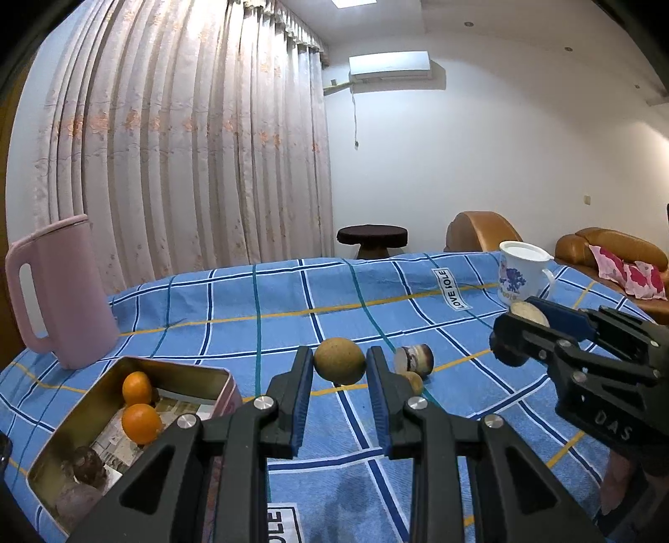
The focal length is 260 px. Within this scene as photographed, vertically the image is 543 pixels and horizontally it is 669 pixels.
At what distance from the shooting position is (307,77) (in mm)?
1786

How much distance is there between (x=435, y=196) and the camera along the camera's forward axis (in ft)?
7.53

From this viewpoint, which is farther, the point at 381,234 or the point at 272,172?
the point at 381,234

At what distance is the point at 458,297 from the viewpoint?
404 millimetres

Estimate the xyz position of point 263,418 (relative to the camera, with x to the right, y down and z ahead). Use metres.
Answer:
(-0.023, 0.041, 0.071)

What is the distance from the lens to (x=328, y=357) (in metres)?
0.12

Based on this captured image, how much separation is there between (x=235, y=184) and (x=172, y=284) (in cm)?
108.1

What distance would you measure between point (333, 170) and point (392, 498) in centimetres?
273.1

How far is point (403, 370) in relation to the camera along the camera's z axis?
0.23 metres

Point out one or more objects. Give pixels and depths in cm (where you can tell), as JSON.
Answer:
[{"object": "small brown fruit", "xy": [415, 382]}, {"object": "round brown fruit", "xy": [338, 361], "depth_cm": 12.0}, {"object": "tin", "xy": [100, 421]}, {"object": "white mug", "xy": [521, 274], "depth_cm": 33.8}, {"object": "blue checked cloth", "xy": [259, 300], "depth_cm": 37.7}, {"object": "small jar", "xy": [414, 358], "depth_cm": 23.1}]

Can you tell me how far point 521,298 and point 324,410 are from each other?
36.5 centimetres

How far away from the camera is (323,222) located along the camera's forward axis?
2448 millimetres

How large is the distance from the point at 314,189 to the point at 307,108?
0.79m

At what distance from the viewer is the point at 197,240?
1.13m

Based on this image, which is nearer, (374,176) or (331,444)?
(331,444)

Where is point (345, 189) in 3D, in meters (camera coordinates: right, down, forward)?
(0.088, -1.028, 2.536)

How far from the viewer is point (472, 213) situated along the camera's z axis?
1377 mm

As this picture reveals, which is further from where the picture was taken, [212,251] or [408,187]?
[408,187]
